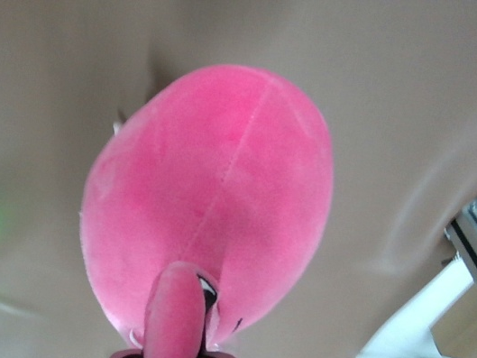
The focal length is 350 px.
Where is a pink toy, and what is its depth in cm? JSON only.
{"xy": [211, 187], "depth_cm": 18.2}
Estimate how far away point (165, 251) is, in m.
0.178
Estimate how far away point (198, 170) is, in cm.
18.4
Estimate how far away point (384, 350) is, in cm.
82.8
